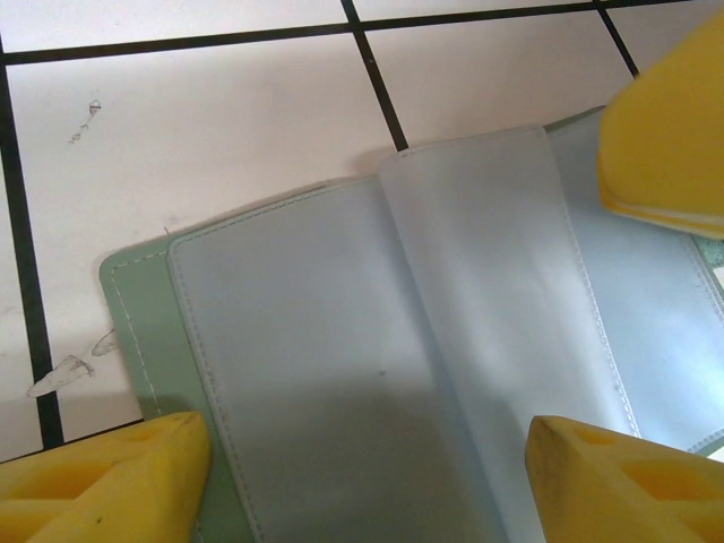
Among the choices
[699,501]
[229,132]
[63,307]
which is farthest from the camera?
[229,132]

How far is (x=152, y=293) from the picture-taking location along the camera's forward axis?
4.15 inches

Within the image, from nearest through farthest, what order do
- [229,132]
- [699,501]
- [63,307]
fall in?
[699,501], [63,307], [229,132]

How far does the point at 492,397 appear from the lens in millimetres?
104

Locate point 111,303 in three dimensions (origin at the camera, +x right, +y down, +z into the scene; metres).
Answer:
(-0.057, 0.007, 0.103)

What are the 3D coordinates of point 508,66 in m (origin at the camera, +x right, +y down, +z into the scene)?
(0.050, -0.070, 0.151)

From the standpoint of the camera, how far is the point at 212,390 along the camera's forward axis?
0.333 feet

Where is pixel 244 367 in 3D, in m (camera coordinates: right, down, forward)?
(-0.027, 0.022, 0.105)

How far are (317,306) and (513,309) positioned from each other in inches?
1.88

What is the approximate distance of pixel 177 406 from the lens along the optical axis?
0.10 metres

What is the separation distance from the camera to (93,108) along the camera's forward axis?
0.380 feet

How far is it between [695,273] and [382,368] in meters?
0.10

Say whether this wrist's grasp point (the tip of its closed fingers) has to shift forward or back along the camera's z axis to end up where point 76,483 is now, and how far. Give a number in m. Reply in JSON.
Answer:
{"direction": "back", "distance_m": 0.021}

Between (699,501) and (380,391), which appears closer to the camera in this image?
(699,501)

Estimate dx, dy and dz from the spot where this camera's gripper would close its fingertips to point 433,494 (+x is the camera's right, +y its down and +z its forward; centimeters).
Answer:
(1.6, 1.6, 0.8)

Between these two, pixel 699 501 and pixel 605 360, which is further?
pixel 605 360

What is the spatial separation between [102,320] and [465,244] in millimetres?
86

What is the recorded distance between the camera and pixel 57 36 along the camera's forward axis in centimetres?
12.0

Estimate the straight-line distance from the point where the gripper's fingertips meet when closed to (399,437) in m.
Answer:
0.01

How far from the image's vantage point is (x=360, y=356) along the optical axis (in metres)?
0.11

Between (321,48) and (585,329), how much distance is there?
0.11m

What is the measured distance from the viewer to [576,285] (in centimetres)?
11.3

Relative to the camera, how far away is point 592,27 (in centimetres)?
16.5

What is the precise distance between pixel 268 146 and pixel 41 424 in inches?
3.32

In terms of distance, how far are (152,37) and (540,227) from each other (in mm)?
119

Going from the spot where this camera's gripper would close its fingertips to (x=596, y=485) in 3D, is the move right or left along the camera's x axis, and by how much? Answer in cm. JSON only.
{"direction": "right", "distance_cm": 3.4}
